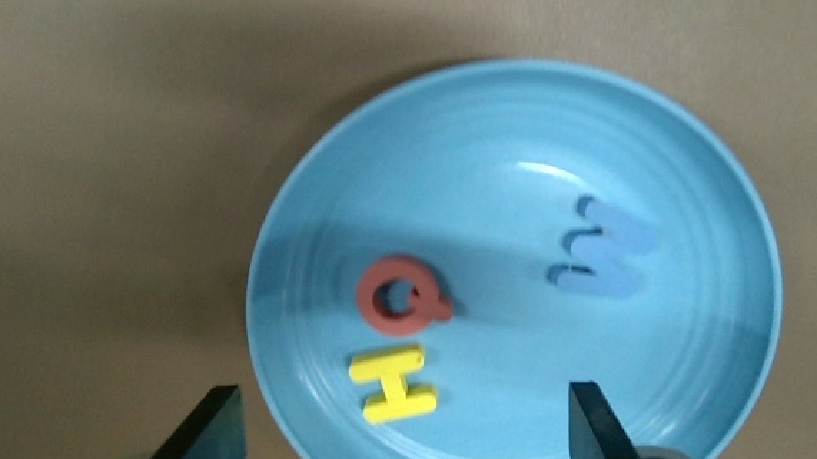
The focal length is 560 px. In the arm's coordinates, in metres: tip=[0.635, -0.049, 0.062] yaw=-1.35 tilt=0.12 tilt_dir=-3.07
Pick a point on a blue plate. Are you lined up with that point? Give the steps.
Blue plate: pixel (684, 332)
Spot straight below the gripper: (417, 310)
Offset right in the picture ≈ 0.108 m
Offset up in the picture ≈ -0.013 m
Picture right, in the arm's axes = (cos(yaw), sin(yaw)) = (cos(-1.35), sin(-1.35)) = (0.219, -0.976)
Picture up, in the arm's axes = (-sin(yaw), cos(yaw)) = (0.976, 0.219)
Move = offset right · picture right + offset up · picture up = 0.108 · (0.219, -0.976) + (-0.013) · (0.976, 0.219) = (0.011, -0.108) m
Goal = tip + move = (0.635, -0.049) + (0.011, -0.108) = (0.646, -0.157) m
Length of the move = √(0.011² + (-0.108)²) = 0.109 m
Lined up (within 0.02 m)? 0.109 ≥ 0.02, so no
